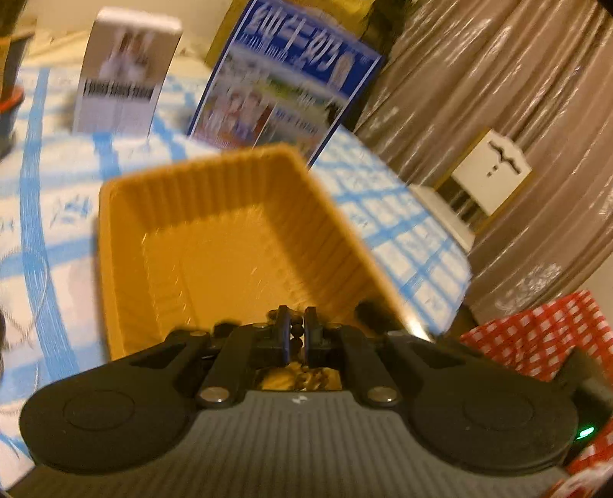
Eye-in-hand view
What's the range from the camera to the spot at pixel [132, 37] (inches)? About 10.1 in.
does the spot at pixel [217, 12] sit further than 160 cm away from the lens Nope.
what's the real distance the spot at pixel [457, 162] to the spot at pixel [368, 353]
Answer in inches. About 64.9 in.
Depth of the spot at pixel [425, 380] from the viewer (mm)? About 61 mm.
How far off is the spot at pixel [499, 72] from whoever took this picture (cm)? About 112.1 cm.
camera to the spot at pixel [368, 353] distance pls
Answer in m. About 0.079 m.
